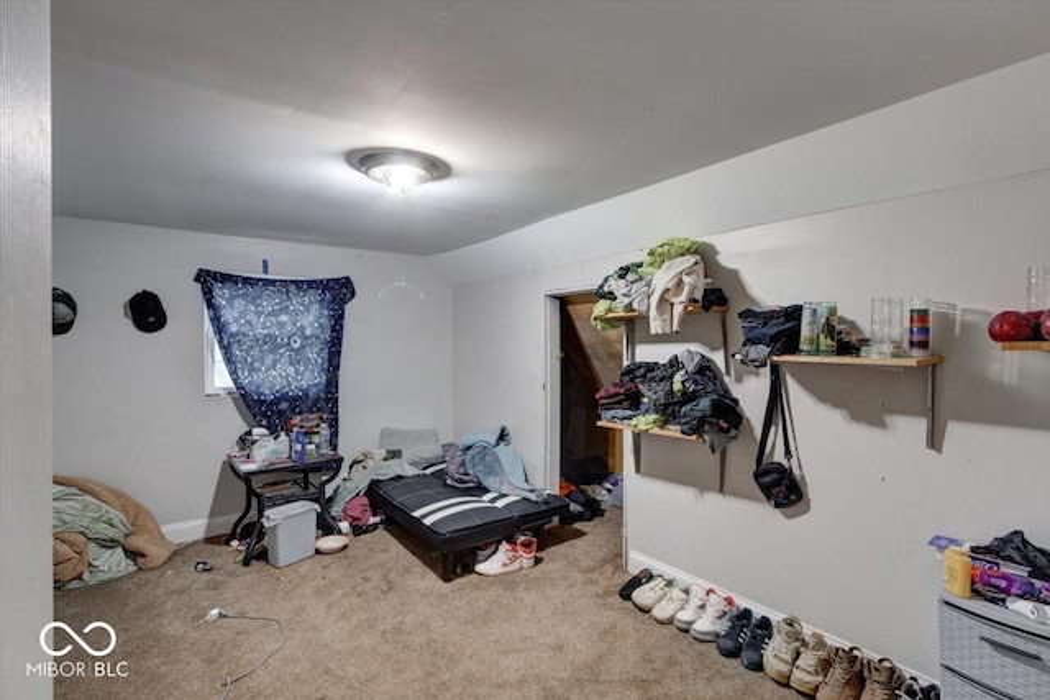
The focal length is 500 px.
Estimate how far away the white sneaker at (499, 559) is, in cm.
319.1
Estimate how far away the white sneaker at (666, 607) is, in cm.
264.3
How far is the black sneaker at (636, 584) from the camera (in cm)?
291.6
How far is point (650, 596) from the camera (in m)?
2.746
